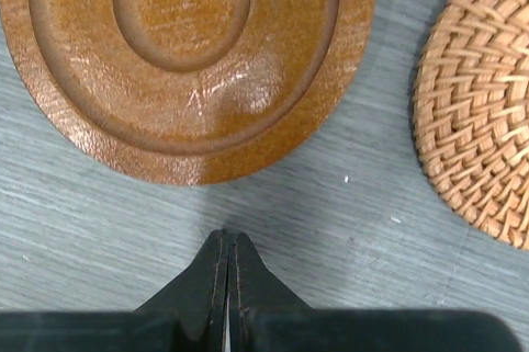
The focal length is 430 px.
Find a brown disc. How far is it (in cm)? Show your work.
Position in the image: (186, 49)
Opposite edges: (11, 53), (362, 53)
Span in the image = 362 - 11 = 351 px
Real span ≈ 10.5 cm
Distance from the camera = focal length · real span / span in the image = 430 · 10.5 / 351 = 12.9 cm
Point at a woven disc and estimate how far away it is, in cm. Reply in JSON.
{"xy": [502, 99], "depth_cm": 12.2}
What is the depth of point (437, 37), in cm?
12.1
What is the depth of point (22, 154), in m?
0.154
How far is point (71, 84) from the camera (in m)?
0.134
